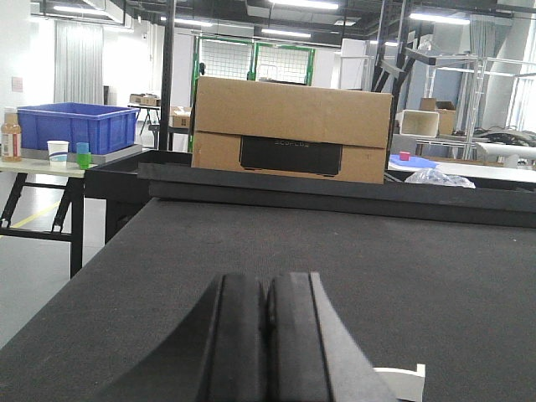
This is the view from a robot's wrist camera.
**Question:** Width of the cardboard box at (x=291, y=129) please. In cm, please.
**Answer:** 20.9 centimeters

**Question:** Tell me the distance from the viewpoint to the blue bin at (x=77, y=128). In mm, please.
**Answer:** 1437 millimeters

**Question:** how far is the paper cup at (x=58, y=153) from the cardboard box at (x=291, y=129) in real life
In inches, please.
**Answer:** 33.3 inches

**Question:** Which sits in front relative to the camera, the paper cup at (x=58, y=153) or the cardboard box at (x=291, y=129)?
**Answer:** The cardboard box

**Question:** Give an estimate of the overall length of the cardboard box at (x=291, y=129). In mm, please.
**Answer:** 455 millimeters

